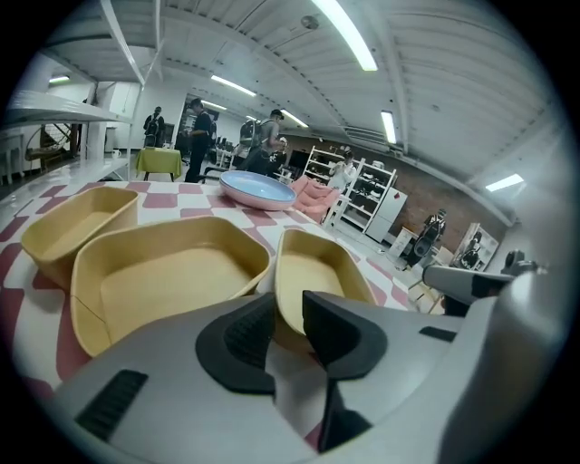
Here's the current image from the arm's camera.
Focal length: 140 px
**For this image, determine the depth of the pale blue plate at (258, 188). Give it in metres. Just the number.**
0.484

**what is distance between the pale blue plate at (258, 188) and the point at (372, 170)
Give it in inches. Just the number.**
165.0

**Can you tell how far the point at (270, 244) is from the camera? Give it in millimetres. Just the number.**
242

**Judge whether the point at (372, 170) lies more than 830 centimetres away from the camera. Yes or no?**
no

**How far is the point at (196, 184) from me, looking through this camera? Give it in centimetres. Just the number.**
37.4

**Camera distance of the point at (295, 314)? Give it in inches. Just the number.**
5.5

